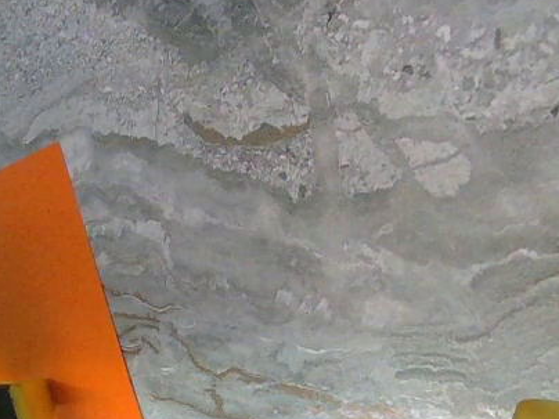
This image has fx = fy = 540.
Query: Give me the depth of the spot at <507, 362>. (Unit: cm) Leave out the unit.
Result: 12.2
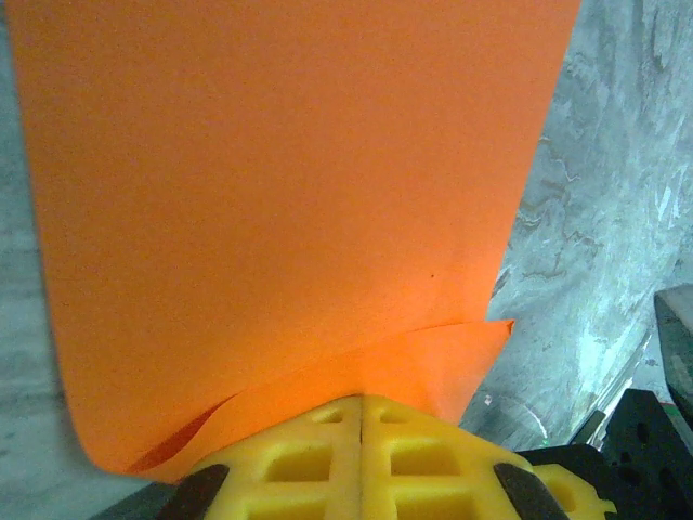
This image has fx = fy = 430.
Query: Give me the depth of the spot at <206, 91>. (Unit: cm) Leave out the unit.
Result: 4.7
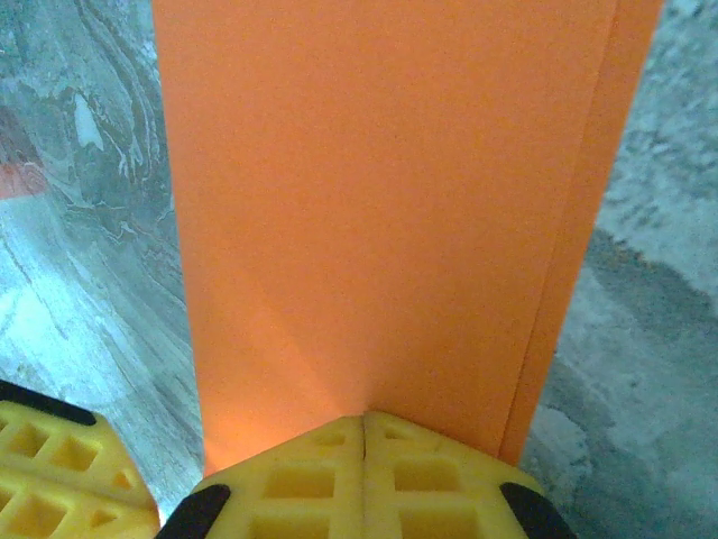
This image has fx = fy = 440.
Query: Give me the depth of the spot at <209, 171>. (Unit: cm) Leave out the unit.
Result: 10.7
